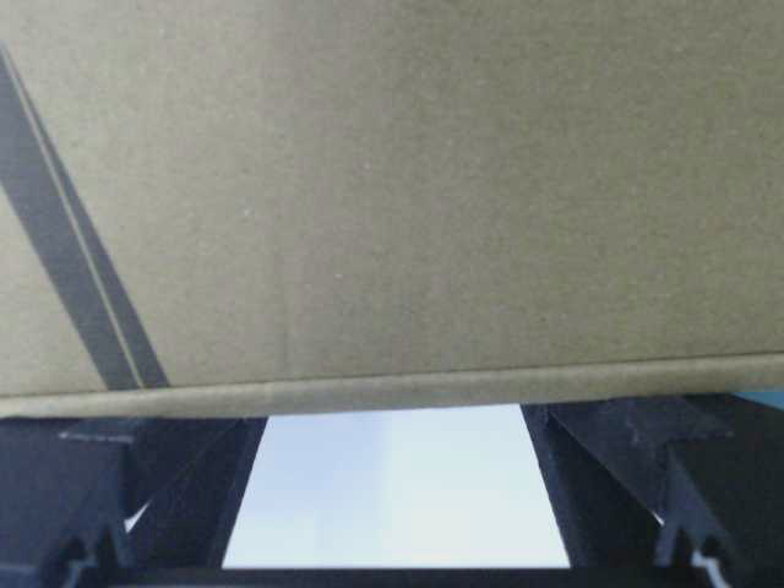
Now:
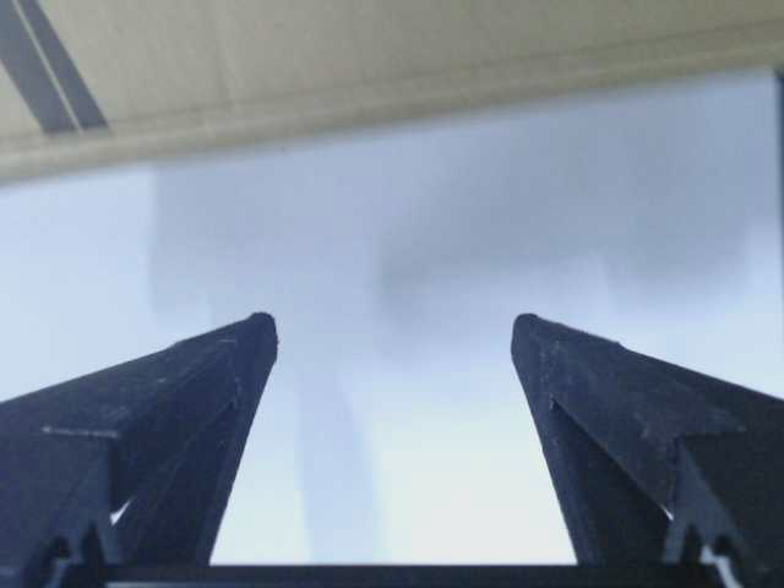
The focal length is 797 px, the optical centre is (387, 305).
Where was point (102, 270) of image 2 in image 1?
hidden
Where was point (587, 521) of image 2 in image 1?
on the gripper
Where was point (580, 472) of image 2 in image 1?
on the gripper
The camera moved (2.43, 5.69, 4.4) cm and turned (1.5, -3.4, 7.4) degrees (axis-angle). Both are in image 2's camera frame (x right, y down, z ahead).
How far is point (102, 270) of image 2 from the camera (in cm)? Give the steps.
Match in image 1: hidden, so can't triangulate
Depth by eye ~ 21.6 cm
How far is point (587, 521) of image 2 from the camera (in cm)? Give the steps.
Match in image 1: it moves with the camera, so can't triangulate
Depth by eye ~ 12.4 cm
